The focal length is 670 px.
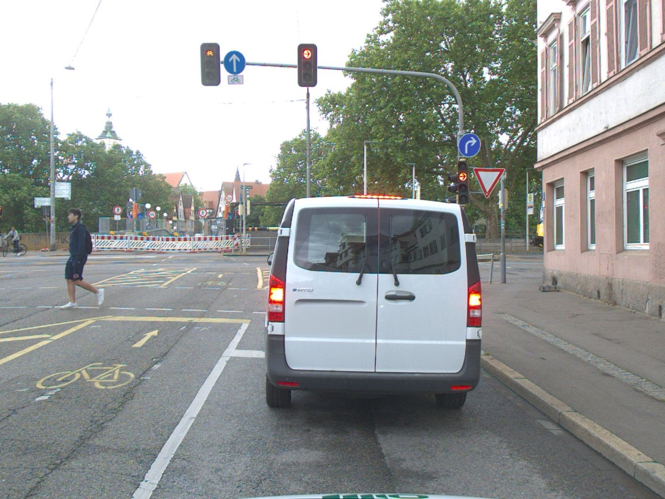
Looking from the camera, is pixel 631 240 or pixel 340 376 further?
pixel 631 240

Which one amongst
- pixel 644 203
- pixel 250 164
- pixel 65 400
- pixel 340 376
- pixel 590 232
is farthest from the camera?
pixel 250 164

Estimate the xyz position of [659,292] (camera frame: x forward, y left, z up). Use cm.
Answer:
(1202, -589, -73)

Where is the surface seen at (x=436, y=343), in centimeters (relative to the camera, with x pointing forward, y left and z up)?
(543, -84, -73)

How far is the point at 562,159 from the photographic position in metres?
17.5

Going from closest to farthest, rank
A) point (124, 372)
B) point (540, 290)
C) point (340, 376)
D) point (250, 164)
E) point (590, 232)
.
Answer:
1. point (340, 376)
2. point (124, 372)
3. point (590, 232)
4. point (540, 290)
5. point (250, 164)

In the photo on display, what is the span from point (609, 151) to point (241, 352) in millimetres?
9584

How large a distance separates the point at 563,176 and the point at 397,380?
13.6 m

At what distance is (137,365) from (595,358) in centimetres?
573

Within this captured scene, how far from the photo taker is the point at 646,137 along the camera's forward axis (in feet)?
41.0

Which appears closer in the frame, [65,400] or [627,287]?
[65,400]

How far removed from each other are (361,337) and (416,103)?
124 ft

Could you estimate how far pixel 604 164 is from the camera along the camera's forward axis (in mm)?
14714

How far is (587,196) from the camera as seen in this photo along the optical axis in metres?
16.1

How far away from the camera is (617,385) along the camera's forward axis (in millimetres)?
6961

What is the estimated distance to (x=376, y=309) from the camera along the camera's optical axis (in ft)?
17.8

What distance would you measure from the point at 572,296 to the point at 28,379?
12.3 meters

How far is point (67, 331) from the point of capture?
10.4 metres

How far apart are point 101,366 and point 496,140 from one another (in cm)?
3928

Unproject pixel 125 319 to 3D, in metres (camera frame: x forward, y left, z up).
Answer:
(11.85, 3.64, -1.16)

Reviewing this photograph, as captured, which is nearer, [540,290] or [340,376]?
[340,376]

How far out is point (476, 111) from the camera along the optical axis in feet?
143

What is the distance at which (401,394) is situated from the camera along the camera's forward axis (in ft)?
17.9
